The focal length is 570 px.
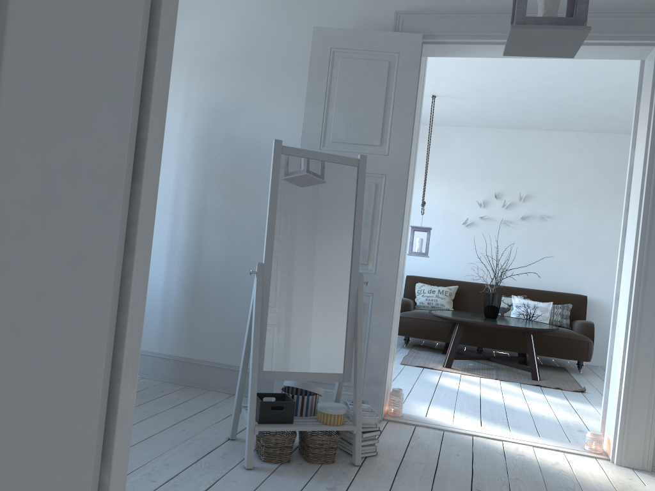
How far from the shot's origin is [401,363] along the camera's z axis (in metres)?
5.48

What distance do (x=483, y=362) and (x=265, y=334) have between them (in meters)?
4.06

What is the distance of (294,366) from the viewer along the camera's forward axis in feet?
8.84

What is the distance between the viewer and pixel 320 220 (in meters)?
2.78

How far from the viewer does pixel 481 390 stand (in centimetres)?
468

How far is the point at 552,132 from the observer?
7.02 metres

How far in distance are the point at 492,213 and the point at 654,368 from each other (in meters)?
4.29

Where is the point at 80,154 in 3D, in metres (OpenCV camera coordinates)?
(-0.29, -0.12, 0.67)

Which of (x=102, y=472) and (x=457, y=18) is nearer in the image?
(x=102, y=472)

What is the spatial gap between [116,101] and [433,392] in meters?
4.02

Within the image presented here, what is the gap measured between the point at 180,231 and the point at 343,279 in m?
1.54

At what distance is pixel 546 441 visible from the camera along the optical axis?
11.0ft

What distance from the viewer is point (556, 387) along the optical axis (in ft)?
16.6

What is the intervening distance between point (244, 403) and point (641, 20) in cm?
318

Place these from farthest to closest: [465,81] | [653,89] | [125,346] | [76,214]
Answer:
1. [465,81]
2. [653,89]
3. [125,346]
4. [76,214]

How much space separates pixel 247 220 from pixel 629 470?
2.64 metres

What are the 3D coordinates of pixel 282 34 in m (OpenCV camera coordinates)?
(-0.30, -1.45, 3.72)

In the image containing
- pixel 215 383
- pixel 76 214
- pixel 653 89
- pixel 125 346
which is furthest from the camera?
pixel 215 383

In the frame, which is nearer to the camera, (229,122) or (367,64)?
(367,64)

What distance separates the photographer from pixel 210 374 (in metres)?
3.76

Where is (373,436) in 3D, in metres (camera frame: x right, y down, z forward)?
(0.23, 0.91, 2.83)

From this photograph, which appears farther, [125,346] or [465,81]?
[465,81]

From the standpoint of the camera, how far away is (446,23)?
3.39 meters
